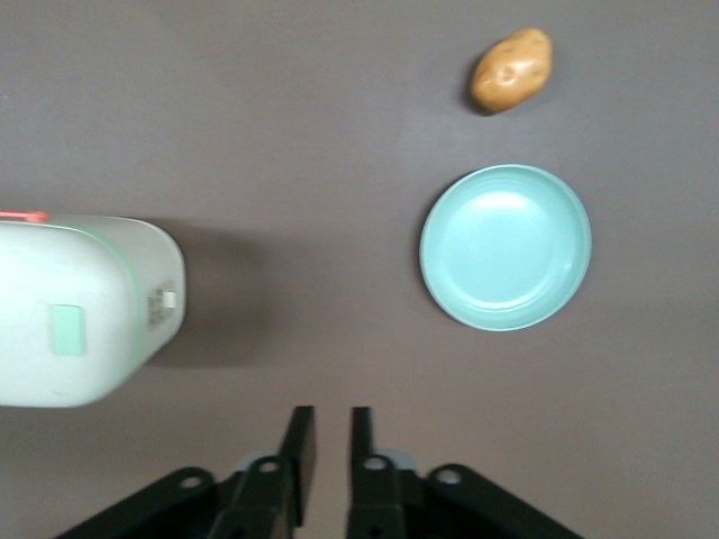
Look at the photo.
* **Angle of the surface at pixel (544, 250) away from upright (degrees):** 87°
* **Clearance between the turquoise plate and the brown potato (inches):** 2 inches
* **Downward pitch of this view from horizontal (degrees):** 79°
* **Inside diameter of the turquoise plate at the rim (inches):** 7 inches
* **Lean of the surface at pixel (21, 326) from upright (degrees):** 89°
